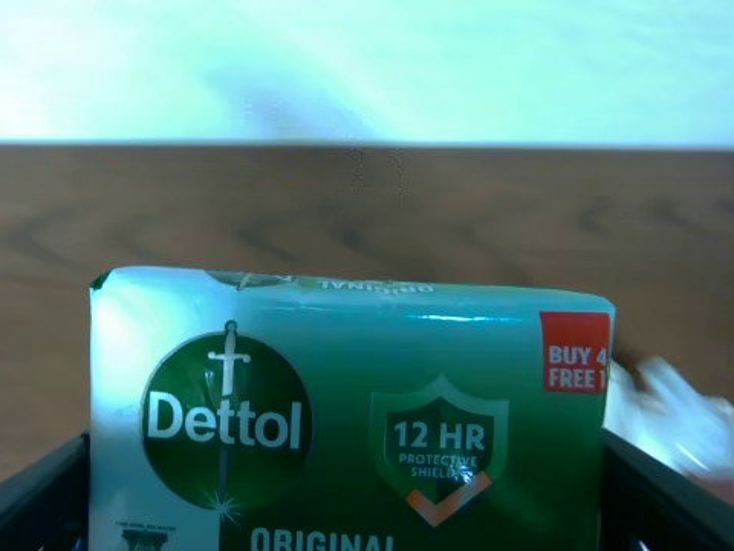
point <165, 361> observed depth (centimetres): 7.5
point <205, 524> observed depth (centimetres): 7.5
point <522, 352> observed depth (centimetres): 7.9
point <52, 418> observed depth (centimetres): 35.2
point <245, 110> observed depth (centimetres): 43.6
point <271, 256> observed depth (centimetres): 43.7
